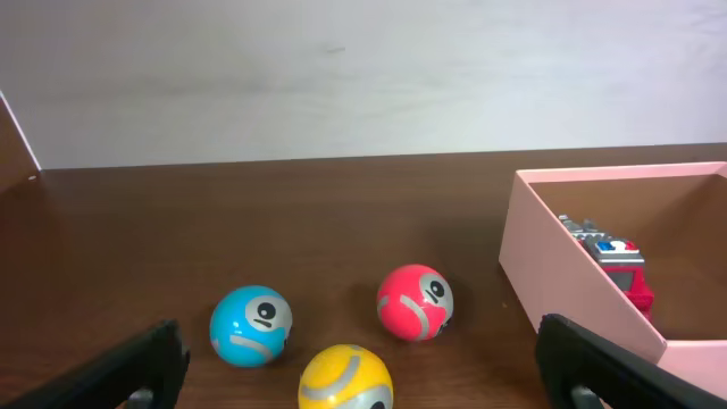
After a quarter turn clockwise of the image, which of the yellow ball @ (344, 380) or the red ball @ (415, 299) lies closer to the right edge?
the red ball
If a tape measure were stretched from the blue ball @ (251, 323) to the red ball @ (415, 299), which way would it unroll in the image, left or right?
right
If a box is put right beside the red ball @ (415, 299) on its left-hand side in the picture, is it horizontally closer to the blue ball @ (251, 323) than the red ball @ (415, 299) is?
yes
